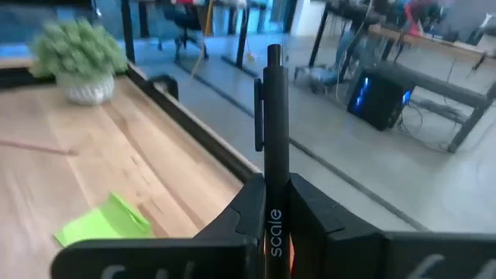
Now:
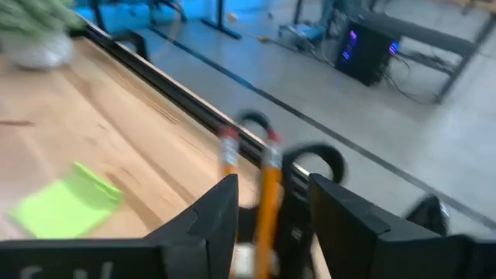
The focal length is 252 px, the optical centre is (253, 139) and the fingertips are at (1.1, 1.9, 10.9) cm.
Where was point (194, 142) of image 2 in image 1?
[214, 180]
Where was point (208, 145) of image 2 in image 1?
[225, 184]
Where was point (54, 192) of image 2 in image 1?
[92, 219]
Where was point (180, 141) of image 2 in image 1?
[202, 179]
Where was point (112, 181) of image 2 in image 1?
[142, 213]
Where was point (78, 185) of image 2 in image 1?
[113, 214]
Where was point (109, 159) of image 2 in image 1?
[140, 190]
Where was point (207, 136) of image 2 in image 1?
[225, 175]
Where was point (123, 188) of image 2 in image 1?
[151, 220]
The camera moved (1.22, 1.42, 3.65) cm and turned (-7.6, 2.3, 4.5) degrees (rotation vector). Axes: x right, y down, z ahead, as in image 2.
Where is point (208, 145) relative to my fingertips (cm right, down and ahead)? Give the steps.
In image 1: (225, 184)
Lens distortion: small
With the camera's turn undone = (225, 184) rotated by (7.6, -2.3, -4.5) degrees = (217, 153)
Shift in x = 217 - 208 = 9 px, too small to triangulate
Estimated depth ≈ 33.3 cm
Right of the camera = (x - centre x) * depth / focal length = (208 - 253) * 33.3 / 252 = -5.9 cm
Down from the camera = (y - centre y) * depth / focal length = (145 - 139) * 33.3 / 252 = 0.8 cm
Offset = (right, down, depth) - fingertips = (-5.9, 0.8, 33.3) - (1.1, 1.9, 10.9) = (-7.0, -1.1, 22.4) cm
If I closed now, would that point be between the fingertips? no
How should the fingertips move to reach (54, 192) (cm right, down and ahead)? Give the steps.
In image 1: (92, 219)
Lens distortion: small
With the camera's turn undone = (92, 219) rotated by (7.6, -2.3, -4.5) degrees = (89, 198)
Shift in x = 89 - 54 = 35 px
Pixels from centre = 89 - 253 = -164 px
Depth = (focal length * move right - pixels from centre * move ahead) / shift = (252 * 1.22 - (-164) * 3.65) / 35 = (307.44 - (-598.6)) / 35 = 906.04 / 35 = 25.9 cm
Right of the camera ≈ -20.7 cm
Down from the camera ≈ 5.5 cm
Offset = (right, down, depth) - fingertips = (-20.7, 5.5, 25.9) - (1.1, 1.9, 10.9) = (-21.8, 3.6, 15.0) cm
If I closed now, would that point be between the fingertips? no
